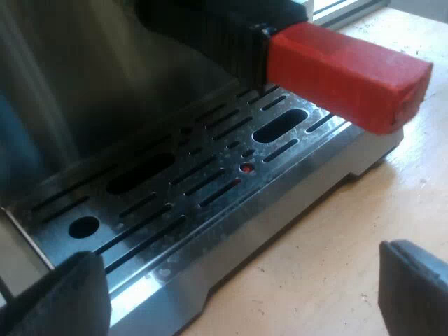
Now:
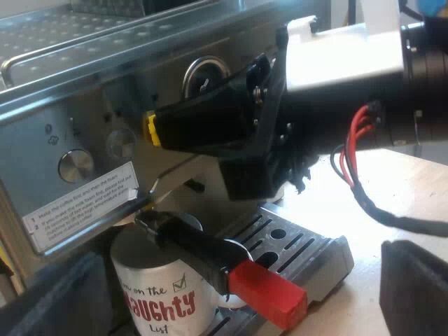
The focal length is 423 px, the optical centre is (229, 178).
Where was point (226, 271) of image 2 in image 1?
[266, 32]
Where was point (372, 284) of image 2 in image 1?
[423, 163]
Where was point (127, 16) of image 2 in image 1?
out of view
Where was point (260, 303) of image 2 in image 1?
[334, 83]
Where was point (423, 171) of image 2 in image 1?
out of view
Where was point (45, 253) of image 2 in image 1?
out of view
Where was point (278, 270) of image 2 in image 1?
[308, 130]
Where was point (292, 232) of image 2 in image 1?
hidden
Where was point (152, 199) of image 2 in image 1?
out of view
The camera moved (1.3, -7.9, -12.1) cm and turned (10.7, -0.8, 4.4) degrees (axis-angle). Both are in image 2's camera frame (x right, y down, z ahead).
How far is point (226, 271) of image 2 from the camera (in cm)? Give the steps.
Same point in image 1: (266, 32)
Lens distortion: small
Without the rotation = (266, 32) rotated by (-10.7, 0.8, -4.4) degrees = (262, 113)
Parallax in y = 113 − 271 = -158 px
Pixels from centre = 113 − 178 = -65 px
Depth = (focal length × move down − pixels from centre × move ahead) ÷ parallax = (423 × (-7.9) − (-65) × (-12.1)) ÷ (-158) = (-3341.7 − 786.5) ÷ (-158) = -4128.2 ÷ (-158) = 26.1 cm
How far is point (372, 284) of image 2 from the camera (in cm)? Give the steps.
Same point in image 1: (423, 163)
Lens distortion: small
Without the rotation = (423, 163) rotated by (-10.7, 0.8, -4.4) degrees = (433, 227)
Parallax in x = 433 − 372 = 61 px
Pixels from centre = 433 − 229 = 204 px
Depth = (focal length × move right − pixels from centre × move ahead) ÷ parallax = (423 × 1.3 − 204 × (-12.1)) ÷ 61 = (549.9 − (-2468.4)) ÷ 61 = 3018.3 ÷ 61 = 49.5 cm
